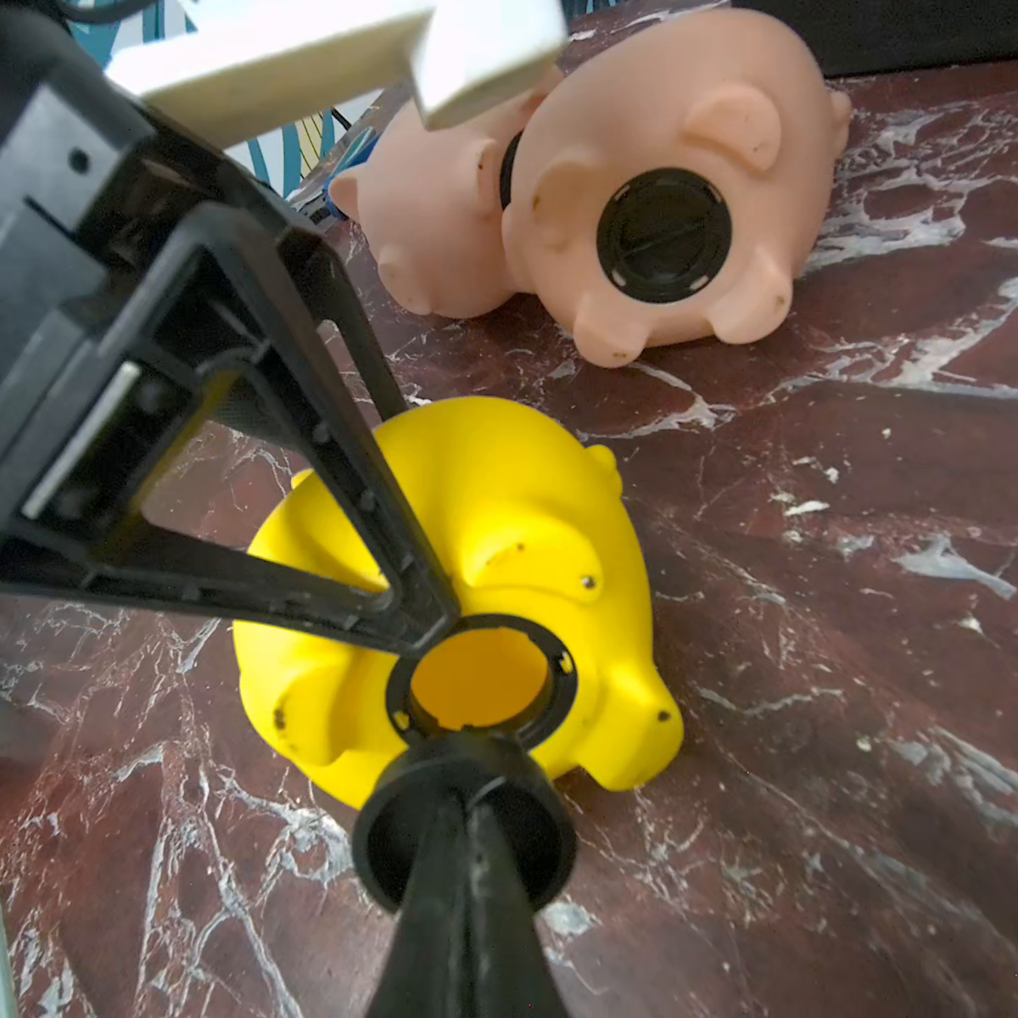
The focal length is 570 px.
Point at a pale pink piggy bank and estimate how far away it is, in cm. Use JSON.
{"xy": [674, 160], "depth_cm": 18.0}
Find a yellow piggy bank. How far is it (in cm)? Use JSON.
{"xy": [539, 669], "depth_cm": 13.9}
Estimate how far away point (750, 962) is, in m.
0.138
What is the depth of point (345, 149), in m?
0.634
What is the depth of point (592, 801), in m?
0.173
